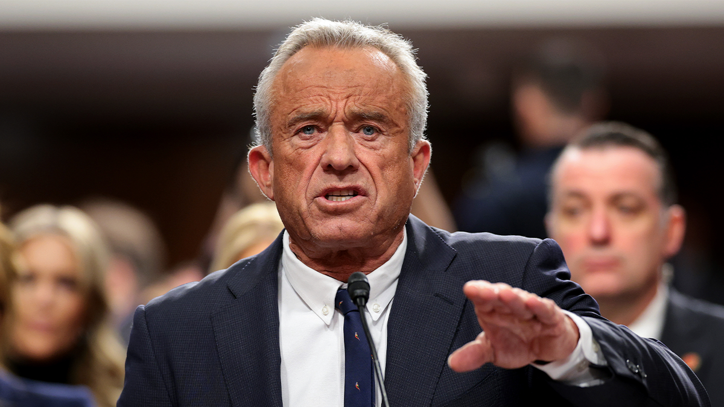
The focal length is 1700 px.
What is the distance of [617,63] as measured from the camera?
14.1 meters

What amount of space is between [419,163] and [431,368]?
691mm

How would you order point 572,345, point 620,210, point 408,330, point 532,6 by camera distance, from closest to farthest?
point 572,345, point 408,330, point 620,210, point 532,6

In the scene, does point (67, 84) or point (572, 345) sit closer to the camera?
point (572, 345)

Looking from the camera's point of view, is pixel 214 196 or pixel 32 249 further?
pixel 214 196

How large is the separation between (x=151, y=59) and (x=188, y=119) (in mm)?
3260

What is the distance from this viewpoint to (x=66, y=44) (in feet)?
45.0

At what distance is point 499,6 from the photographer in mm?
12922

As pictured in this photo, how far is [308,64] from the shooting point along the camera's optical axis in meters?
3.92

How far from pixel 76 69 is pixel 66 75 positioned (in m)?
0.33

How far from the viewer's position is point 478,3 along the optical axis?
1299 centimetres

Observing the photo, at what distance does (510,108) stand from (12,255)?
33.5ft

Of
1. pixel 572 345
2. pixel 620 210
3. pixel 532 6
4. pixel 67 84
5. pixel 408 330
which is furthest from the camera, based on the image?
pixel 67 84

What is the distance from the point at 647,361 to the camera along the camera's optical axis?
3.39 metres

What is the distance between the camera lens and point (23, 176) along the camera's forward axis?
697 inches

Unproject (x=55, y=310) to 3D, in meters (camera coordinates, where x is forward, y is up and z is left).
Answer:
(7.01, -0.44, 1.26)

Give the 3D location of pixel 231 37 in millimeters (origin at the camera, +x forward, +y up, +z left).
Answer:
(13500, 1321, 1036)

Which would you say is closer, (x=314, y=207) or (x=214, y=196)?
(x=314, y=207)

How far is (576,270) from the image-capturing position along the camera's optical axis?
6.10 m

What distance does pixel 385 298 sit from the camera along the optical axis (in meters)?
4.04

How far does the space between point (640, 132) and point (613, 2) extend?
6264 mm

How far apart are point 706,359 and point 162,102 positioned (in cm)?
1139

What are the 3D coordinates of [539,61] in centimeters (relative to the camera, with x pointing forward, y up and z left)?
(877, 73, -91)
